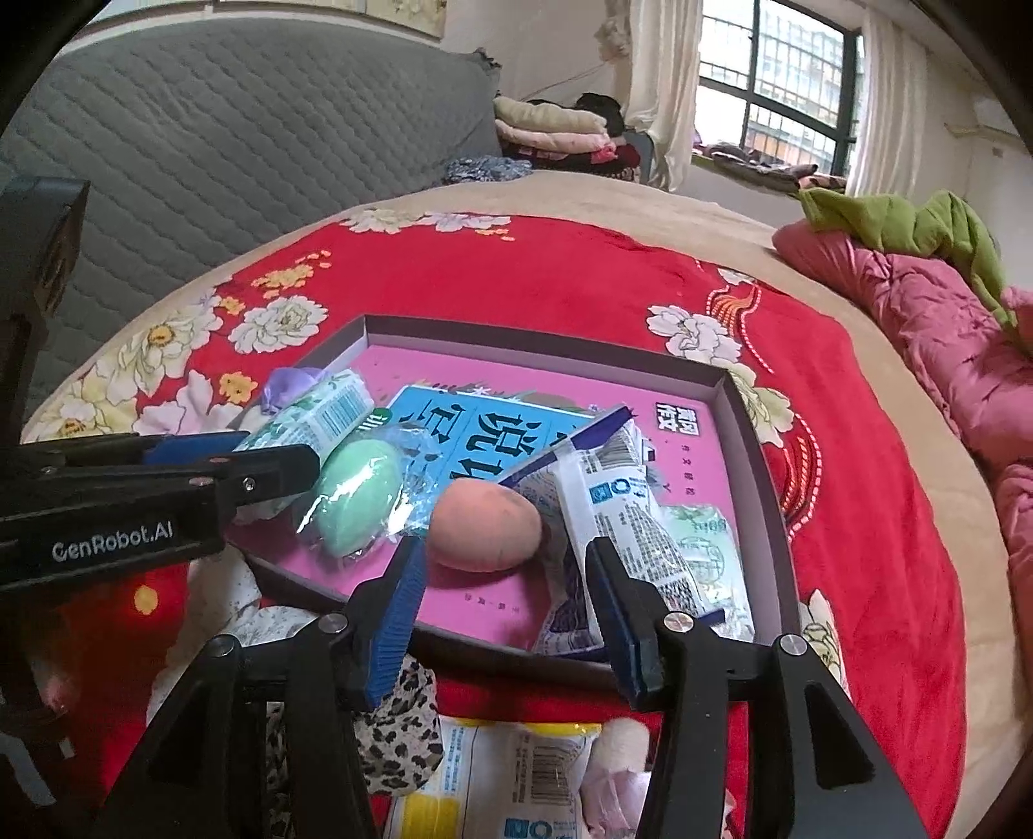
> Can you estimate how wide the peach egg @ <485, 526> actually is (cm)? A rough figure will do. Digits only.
5
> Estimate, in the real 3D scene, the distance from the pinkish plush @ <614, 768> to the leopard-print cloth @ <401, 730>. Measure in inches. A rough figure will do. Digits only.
3
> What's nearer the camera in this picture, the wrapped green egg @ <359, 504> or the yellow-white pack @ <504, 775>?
yellow-white pack
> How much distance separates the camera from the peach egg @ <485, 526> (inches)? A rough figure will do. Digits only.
6
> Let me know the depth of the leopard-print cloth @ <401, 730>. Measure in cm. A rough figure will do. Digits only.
11
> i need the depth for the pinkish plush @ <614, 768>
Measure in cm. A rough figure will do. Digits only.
10
